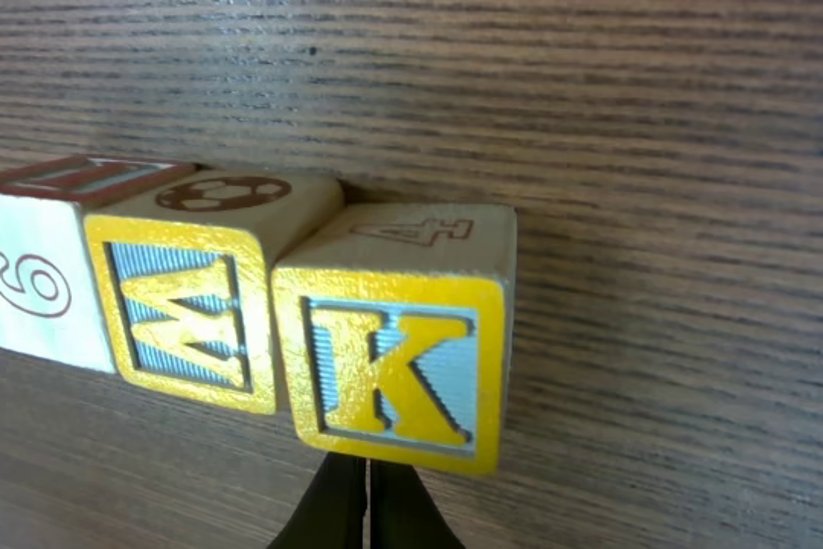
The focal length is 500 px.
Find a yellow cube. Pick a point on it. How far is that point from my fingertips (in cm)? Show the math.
Where the fingertips would meet: pixel (366, 454), depth ≈ 9.5 cm
Yellow cube: pixel (393, 287), depth ≈ 5.9 cm
Forward = object depth - fingertip depth = 5.9 - 9.5 = -3.6 cm
Right of the fingertips ≈ 0.3 cm
Down from the fingertips ≈ -3.3 cm
Distance = √(forward² + right² + down²) = √((-3.6)² + 0.3² + (-3.3)²) = 4.9 cm
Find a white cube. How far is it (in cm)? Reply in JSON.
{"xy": [17, 208], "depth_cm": 7.4}
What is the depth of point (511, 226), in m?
0.072
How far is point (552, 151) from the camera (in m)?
0.076
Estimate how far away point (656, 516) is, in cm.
9.5
